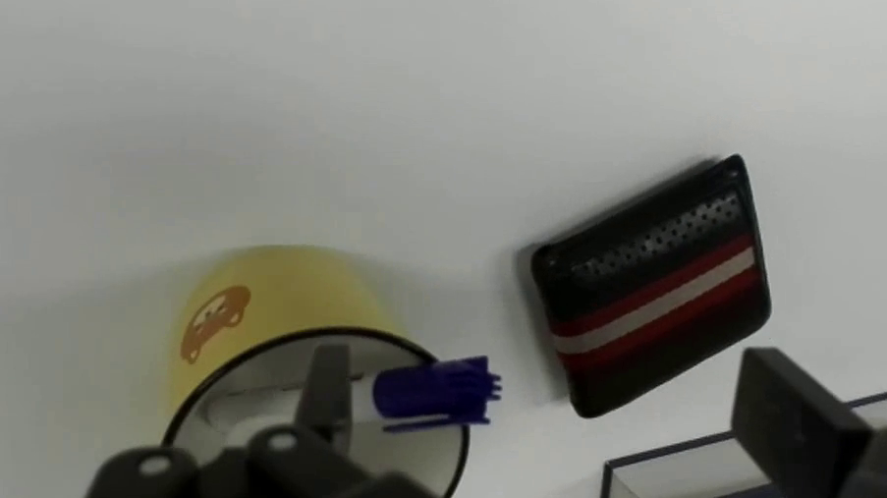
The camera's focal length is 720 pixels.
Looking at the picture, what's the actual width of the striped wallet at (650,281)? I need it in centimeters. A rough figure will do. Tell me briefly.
Something like 11 cm.

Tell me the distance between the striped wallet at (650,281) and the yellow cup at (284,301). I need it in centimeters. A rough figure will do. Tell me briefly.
Looks like 16 cm.

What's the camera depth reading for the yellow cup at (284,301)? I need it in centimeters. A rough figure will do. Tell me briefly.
Depth: 24 cm.

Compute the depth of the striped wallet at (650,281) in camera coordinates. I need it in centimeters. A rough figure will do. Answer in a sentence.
It's roughly 31 cm from the lens.

